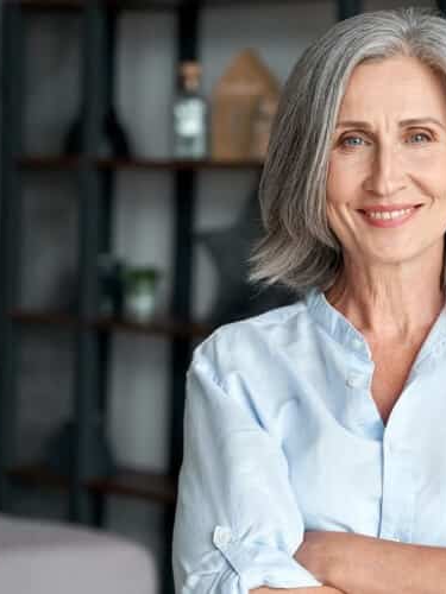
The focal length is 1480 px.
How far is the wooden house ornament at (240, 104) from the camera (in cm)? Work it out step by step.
Edge pixels: (252, 49), (230, 160)
Physical size ≈ 34.0 cm
Size in the image = √((252 - 230)² + (160 - 49)²) = 113 px
Depth = focal length × physical size / size in the image = 1480 × 34.0 / 113 = 445.3 cm
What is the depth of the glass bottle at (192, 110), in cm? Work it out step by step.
Edge pixels: (190, 61), (189, 159)
Physical size ≈ 29.7 cm
Size in the image = √((190 - 189)² + (159 - 61)²) = 98 px
Depth = focal length × physical size / size in the image = 1480 × 29.7 / 98 = 448.5 cm
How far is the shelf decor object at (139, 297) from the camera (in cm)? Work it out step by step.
Edge pixels: (141, 265), (141, 322)
Physical size ≈ 17.7 cm
Size in the image = 322 - 265 = 57 px
Depth = focal length × physical size / size in the image = 1480 × 17.7 / 57 = 459.6 cm
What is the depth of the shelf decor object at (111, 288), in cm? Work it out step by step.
Edge pixels: (111, 254), (111, 314)
Physical size ≈ 19.1 cm
Size in the image = 314 - 254 = 60 px
Depth = focal length × physical size / size in the image = 1480 × 19.1 / 60 = 471.1 cm
